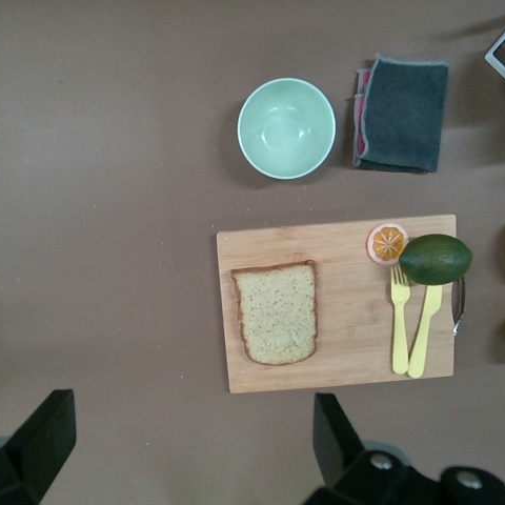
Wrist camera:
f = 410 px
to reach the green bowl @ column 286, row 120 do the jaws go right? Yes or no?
Yes
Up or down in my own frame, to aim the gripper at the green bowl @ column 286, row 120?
Up.
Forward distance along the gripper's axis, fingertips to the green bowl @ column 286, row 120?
15.4 inches forward.
